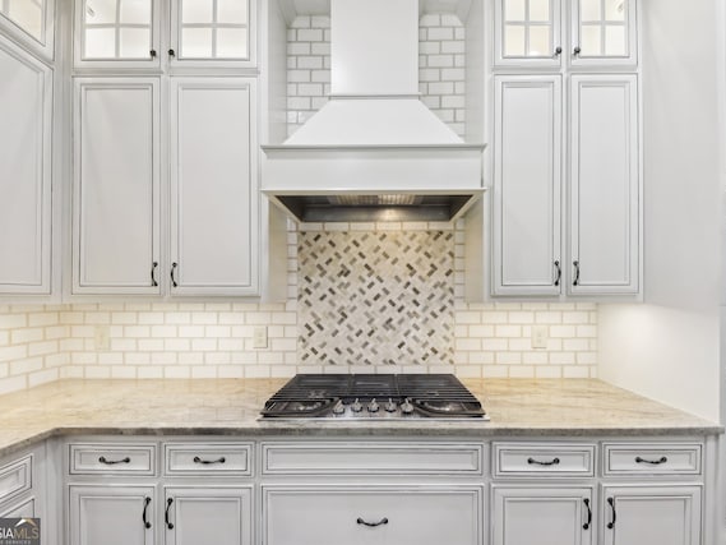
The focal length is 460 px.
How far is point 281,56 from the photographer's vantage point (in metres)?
2.30

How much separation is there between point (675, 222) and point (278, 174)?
160 centimetres

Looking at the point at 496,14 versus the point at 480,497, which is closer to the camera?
the point at 480,497

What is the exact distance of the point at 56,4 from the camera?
2.02 m

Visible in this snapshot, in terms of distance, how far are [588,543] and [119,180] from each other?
242cm

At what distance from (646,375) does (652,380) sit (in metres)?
0.05

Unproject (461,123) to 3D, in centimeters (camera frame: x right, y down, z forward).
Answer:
(52, -79, 242)

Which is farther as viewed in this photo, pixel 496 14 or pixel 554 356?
pixel 554 356

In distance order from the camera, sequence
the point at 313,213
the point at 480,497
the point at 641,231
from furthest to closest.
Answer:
the point at 313,213 > the point at 641,231 > the point at 480,497

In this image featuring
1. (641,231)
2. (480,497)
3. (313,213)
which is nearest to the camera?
(480,497)

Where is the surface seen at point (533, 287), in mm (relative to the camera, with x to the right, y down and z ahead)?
(755, 67, 2012)

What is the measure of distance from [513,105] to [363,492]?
1722 mm

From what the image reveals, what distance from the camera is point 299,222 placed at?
2.37 metres

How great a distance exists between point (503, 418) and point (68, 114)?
89.3 inches

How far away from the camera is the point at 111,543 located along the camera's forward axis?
1705 mm

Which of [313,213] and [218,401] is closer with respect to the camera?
[218,401]

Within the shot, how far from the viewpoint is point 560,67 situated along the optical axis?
6.62ft

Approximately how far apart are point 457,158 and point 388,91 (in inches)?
18.4

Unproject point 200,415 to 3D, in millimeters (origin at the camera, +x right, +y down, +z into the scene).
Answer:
(-638, 563, 1809)

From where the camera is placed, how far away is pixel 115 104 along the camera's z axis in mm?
2062

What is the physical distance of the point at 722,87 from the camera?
1.61m

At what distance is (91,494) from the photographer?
171 cm

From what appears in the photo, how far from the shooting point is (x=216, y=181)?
2057 millimetres
